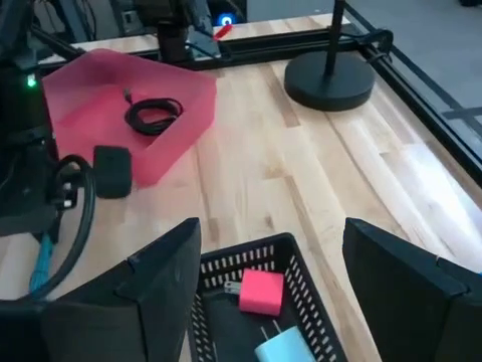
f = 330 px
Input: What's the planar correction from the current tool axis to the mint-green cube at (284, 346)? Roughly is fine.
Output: The in-plane displacement from the gripper axis to the mint-green cube at (284, 346) amounts to 2 cm to the right and 17 cm down.
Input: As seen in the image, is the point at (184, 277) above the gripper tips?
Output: No.
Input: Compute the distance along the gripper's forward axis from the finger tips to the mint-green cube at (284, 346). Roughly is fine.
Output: To be level with the mint-green cube at (284, 346), the gripper must still advance 11 cm.
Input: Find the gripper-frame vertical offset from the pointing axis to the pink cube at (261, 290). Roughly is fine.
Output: In the gripper's frame, the vertical correction needed to align with the pink cube at (261, 290) is 15 cm down.
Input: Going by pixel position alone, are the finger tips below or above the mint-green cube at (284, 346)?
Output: The finger tips appear above the mint-green cube at (284, 346) in the photo.
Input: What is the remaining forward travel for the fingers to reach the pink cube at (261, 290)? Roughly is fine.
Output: The fingertips would draw even with the pink cube at (261, 290) after a forward move of 16 cm.
